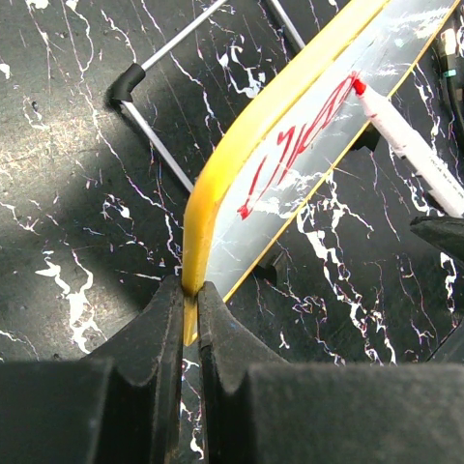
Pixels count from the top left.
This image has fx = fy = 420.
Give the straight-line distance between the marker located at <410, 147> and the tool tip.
Roughly 3.7 inches

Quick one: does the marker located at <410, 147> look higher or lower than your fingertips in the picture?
Higher

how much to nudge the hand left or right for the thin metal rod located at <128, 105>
Left by 1.6 inches

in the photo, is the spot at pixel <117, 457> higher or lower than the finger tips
Lower

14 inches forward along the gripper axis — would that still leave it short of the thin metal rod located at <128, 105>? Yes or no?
No

